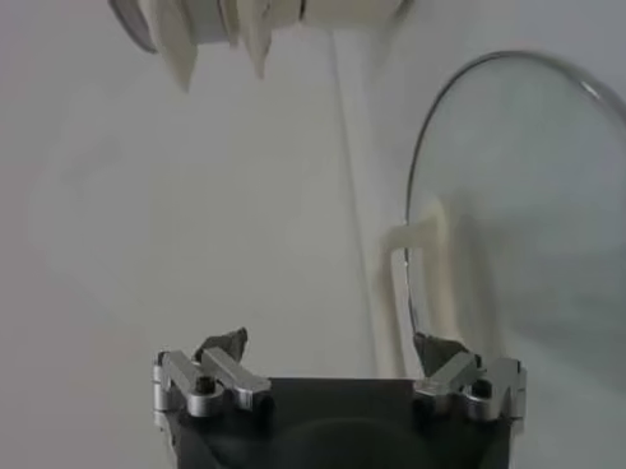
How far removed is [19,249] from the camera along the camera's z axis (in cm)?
56.5

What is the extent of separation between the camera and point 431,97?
1.079ft

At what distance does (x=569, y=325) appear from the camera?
209mm

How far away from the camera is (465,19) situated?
0.873 ft

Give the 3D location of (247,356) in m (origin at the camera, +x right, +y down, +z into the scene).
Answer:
(-0.091, 0.170, 0.588)

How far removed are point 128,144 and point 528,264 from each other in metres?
0.556

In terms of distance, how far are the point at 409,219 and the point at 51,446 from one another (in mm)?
536

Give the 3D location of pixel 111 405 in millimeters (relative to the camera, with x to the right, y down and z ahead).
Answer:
(-268, 228, 555)

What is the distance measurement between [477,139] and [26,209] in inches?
23.05

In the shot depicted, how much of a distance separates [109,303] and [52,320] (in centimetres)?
7.4

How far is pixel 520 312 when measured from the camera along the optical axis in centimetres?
24.9

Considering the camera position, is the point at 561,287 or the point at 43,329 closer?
the point at 561,287

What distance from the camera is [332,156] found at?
25.33 inches

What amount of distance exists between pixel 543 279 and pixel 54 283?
0.586 m

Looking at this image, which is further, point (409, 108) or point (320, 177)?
point (320, 177)

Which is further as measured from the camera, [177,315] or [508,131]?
[177,315]

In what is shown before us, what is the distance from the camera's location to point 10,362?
54.5 cm

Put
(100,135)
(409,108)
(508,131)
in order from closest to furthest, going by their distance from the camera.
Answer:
(508,131) < (409,108) < (100,135)

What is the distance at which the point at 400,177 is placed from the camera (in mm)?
421

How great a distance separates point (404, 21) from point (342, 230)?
1.066ft

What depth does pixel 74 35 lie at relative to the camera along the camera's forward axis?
24.35 inches

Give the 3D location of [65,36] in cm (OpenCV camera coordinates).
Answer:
(-36.5, -29.2, 61.7)

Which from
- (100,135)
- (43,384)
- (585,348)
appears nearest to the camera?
(585,348)
